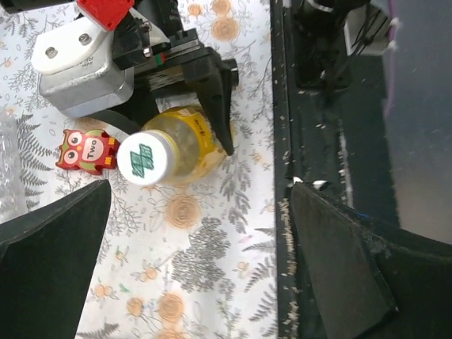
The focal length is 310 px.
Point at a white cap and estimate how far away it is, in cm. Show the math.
Pixel: (148, 153)
Edges: (116, 158), (176, 158)
Span in the image = 176 - 116 = 60 px
True span: about 3.3 cm
Distance from the camera = focal length * true span / span in the image = 310 * 3.3 / 60 = 17.1 cm
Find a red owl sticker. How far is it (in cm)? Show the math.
Pixel: (89, 152)
Edges: (85, 170), (92, 130)
Span in the image = sqrt((92 - 85)^2 + (170 - 130)^2) = 41 px
True span: about 5.1 cm
Distance from the camera = focal length * true span / span in the image = 310 * 5.1 / 41 = 38.6 cm
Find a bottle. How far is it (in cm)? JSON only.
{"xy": [176, 149], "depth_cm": 17.9}
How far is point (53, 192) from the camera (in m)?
0.383
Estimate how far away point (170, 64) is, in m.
0.199
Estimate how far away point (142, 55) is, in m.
0.148
